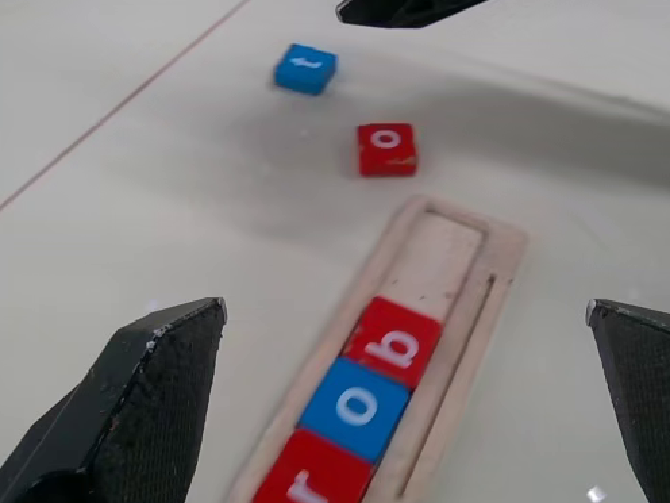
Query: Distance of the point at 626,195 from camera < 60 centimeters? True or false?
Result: True
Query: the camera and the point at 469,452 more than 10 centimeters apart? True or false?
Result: True
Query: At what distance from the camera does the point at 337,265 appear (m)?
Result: About 0.239 meters
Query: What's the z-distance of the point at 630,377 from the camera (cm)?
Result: About 8.5 centimeters
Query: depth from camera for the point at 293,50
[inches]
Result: About 12.7 inches
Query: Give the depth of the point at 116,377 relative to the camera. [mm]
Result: About 68 millimeters
